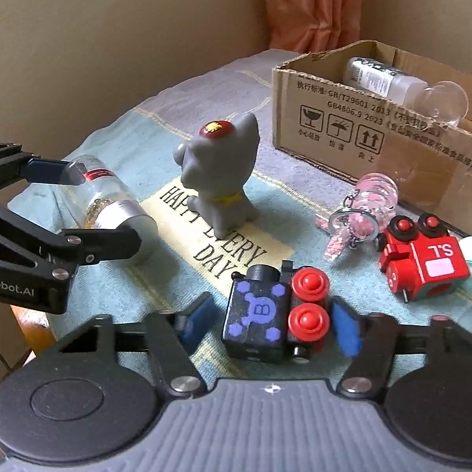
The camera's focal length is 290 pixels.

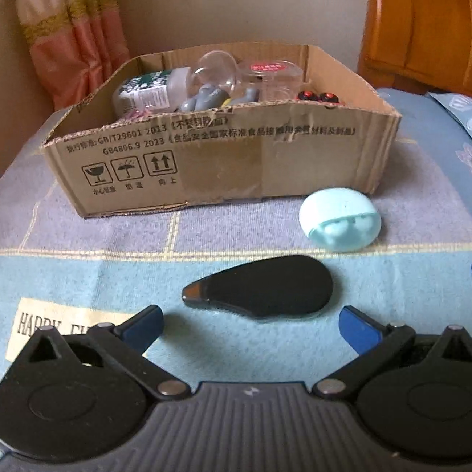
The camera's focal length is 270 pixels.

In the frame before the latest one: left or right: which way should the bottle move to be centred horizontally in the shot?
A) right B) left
B) left
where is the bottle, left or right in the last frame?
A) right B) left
B) left
